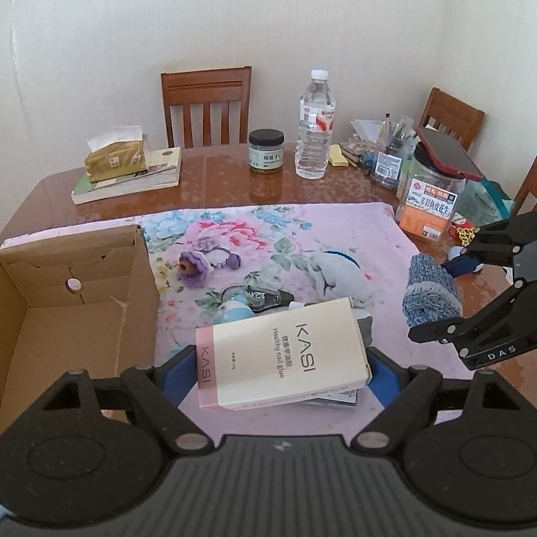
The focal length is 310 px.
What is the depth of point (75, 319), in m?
0.325
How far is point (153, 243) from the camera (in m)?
0.437
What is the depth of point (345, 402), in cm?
26.9
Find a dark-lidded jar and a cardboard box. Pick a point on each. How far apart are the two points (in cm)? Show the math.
Dark-lidded jar: at (266, 142), depth ~ 55.7 cm
Cardboard box: at (22, 329), depth ~ 30.0 cm
Gap across the image ~ 45.9 cm
Depth gap = 55.7 - 30.0 = 25.7 cm
Total distance = sqrt(gap across the image**2 + depth gap**2) = sqrt(45.9**2 + 25.7**2) = 52.6 cm
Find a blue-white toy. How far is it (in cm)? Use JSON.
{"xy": [231, 310], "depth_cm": 30.2}
